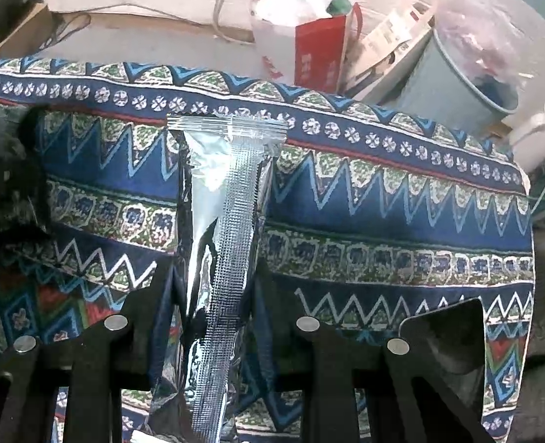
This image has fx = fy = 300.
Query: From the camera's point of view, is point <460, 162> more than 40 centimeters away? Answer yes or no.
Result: No
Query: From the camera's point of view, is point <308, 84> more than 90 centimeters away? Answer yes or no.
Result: No
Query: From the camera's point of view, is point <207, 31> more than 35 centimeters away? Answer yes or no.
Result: Yes
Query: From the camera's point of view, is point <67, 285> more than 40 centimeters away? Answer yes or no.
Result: No
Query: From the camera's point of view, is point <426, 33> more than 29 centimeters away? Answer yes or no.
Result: Yes
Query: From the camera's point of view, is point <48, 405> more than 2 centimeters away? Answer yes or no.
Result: Yes
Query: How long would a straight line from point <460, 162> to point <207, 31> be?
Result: Looks like 72.4 centimeters.
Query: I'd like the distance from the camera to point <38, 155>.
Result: About 16.3 centimeters.
